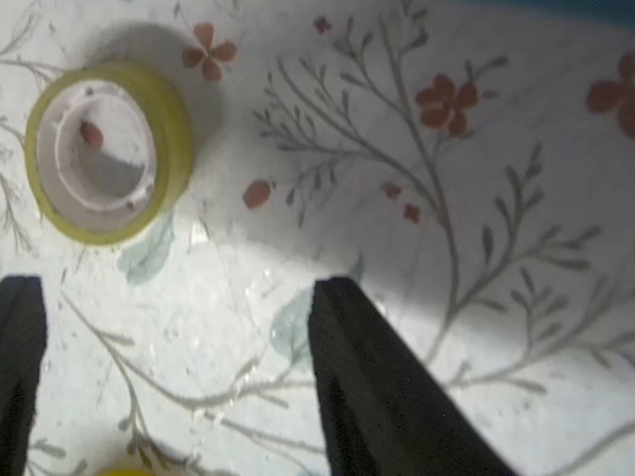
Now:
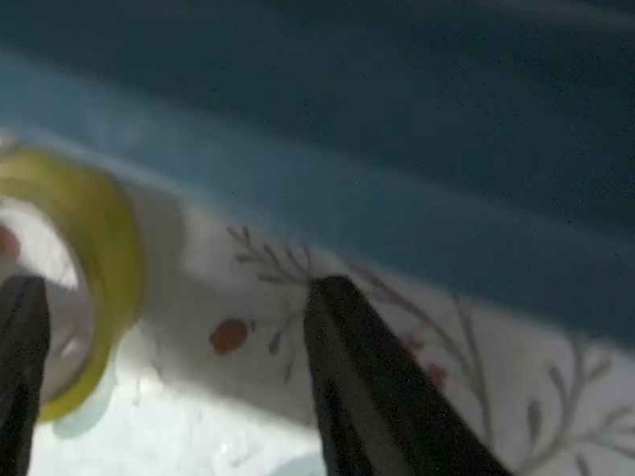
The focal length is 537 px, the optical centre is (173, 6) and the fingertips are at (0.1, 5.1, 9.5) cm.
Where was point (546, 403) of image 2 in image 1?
[496, 228]
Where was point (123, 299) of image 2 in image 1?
[177, 158]
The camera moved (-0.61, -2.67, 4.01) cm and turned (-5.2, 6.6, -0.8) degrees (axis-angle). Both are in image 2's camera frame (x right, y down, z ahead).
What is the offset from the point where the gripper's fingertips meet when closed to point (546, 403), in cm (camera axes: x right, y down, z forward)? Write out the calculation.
Same point in image 1: (496, 228)
Lens distortion: small
With the camera's turn undone = (496, 228) rotated by (5.2, -6.6, 0.8) degrees = (406, 166)
Parallax in y = 166 - 403 = -237 px
Pixels from centre = 166 - 6 = 160 px
Depth = (focal length × move down - pixels from centre × move ahead) / parallax = (537 × (-2.67) - 160 × 4.01) / (-237) = (-1433.79 - 641.6) / (-237) = -2075.39 / (-237) = 8.8 cm
Right of the camera ≈ 6.1 cm
Down from the camera ≈ 6.0 cm
From the fingertips = (right, down, depth) - fingertips = (6.1, 6.0, 8.8) - (0.1, 5.1, 9.5) = (6.0, 0.9, -0.7) cm
Between the fingers? no
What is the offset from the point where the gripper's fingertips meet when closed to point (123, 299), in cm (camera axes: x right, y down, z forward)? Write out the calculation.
Same point in image 1: (177, 158)
Lens distortion: small
With the camera's turn undone = (177, 158) rotated by (5.2, -6.6, 0.8) degrees = (114, 107)
Parallax in y = 107 - 299 = -192 px
Pixels from centre = 107 - 6 = 101 px
Depth = (focal length × move down - pixels from centre × move ahead) / parallax = (537 × (-2.67) - 101 × 4.01) / (-192) = (-1433.79 - 405.01) / (-192) = -1838.8 / (-192) = 9.6 cm
Right of the camera ≈ -0.9 cm
Down from the camera ≈ 4.9 cm
From the fingertips = (right, down, depth) - fingertips = (-0.9, 4.9, 9.6) - (0.1, 5.1, 9.5) = (-1.0, -0.2, 0.1) cm
Between the fingers? yes
